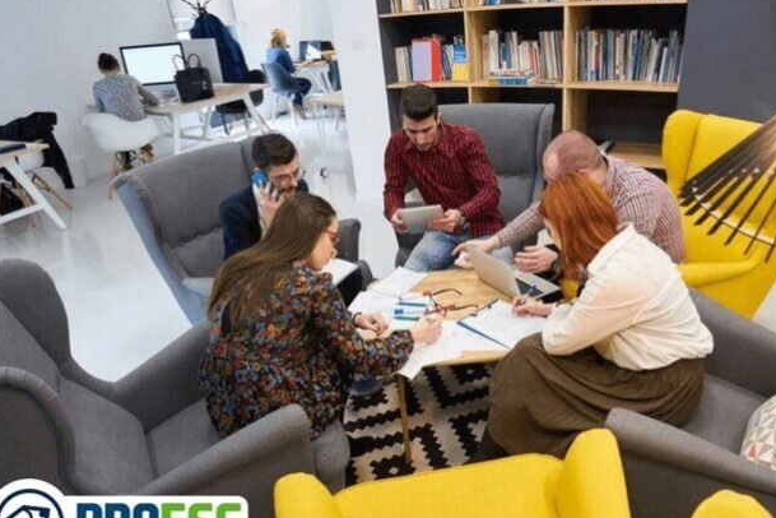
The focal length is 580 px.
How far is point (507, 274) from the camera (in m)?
2.345
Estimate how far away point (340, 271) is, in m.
2.484
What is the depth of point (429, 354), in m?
1.995
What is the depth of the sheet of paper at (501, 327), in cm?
212.5
